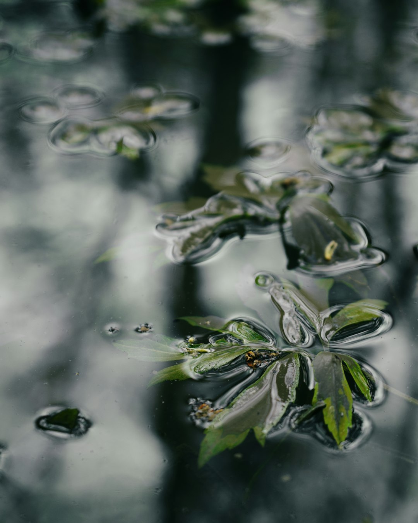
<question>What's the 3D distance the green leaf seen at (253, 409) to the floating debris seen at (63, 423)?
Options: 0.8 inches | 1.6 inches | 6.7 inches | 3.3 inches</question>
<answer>3.3 inches</answer>
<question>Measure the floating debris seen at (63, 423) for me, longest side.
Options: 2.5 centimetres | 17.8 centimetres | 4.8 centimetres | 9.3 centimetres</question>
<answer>2.5 centimetres</answer>
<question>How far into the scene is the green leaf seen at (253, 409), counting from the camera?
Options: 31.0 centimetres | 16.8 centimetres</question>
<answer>31.0 centimetres</answer>
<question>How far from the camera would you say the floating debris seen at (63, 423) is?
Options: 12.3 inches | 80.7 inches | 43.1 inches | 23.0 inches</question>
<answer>12.3 inches</answer>
